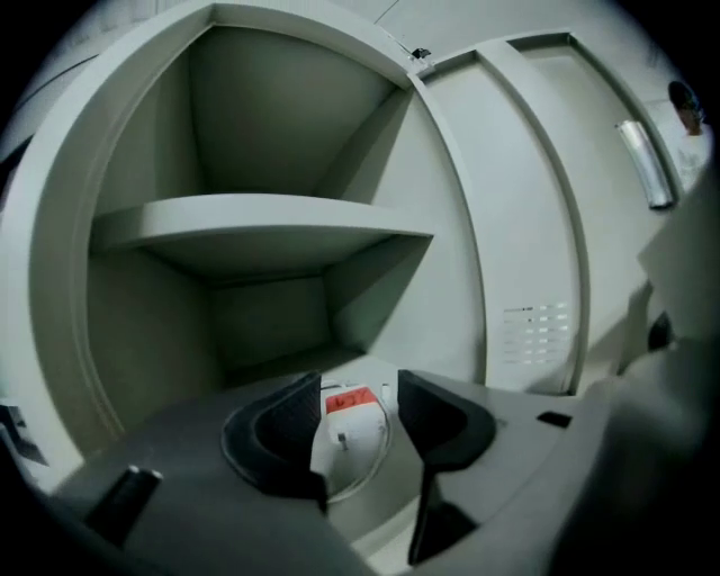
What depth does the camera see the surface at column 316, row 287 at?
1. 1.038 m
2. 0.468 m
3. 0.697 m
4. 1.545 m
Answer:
2
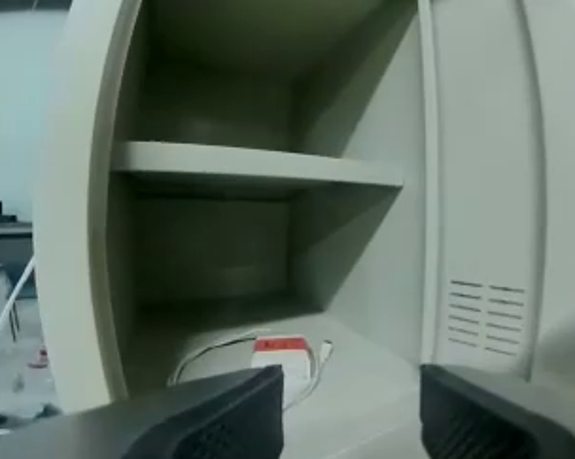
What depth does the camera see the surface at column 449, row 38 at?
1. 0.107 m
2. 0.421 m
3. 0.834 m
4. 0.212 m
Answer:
4
